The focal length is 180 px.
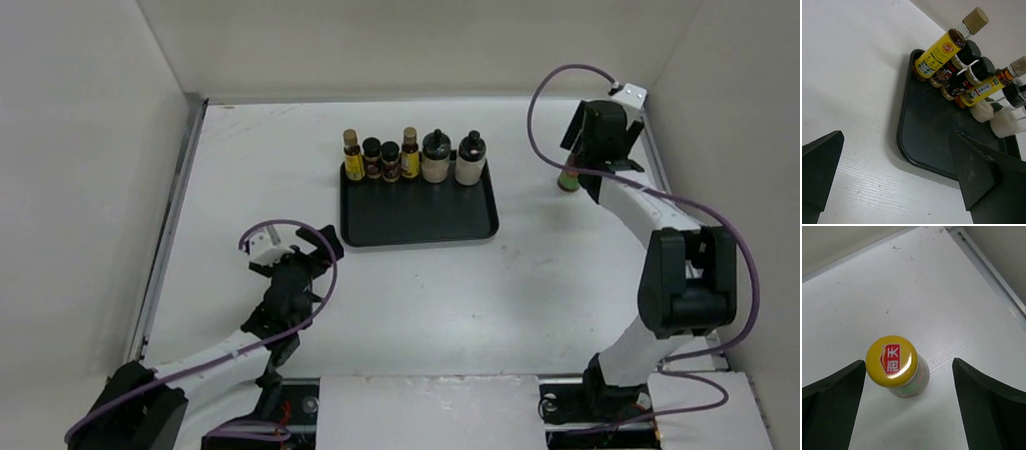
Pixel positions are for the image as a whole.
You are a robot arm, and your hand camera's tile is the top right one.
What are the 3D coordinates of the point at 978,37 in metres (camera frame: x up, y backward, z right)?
(0.229, -0.575, 0.197)

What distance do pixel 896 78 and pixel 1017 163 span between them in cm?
27.2

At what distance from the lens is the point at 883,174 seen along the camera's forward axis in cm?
23.6

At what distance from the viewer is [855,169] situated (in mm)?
216

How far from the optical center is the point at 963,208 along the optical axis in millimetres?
302

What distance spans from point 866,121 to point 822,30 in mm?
158

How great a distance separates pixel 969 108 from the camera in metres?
0.435

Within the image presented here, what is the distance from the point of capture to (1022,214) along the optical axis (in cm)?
6.6

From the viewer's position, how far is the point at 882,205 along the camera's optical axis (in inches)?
8.63

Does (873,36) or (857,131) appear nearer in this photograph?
(857,131)

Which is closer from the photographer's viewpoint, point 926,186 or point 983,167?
point 983,167

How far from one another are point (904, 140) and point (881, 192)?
8.5 centimetres

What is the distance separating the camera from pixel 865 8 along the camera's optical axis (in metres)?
0.354

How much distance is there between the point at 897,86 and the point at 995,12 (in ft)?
1.253

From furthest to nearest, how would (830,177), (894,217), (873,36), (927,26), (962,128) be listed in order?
(927,26) → (962,128) → (873,36) → (894,217) → (830,177)

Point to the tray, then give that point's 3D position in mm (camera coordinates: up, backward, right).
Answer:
[928,126], at (-26, -328, 25)

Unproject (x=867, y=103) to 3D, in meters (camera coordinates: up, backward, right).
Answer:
(0.013, -0.267, -0.069)

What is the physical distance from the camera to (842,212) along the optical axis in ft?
0.617
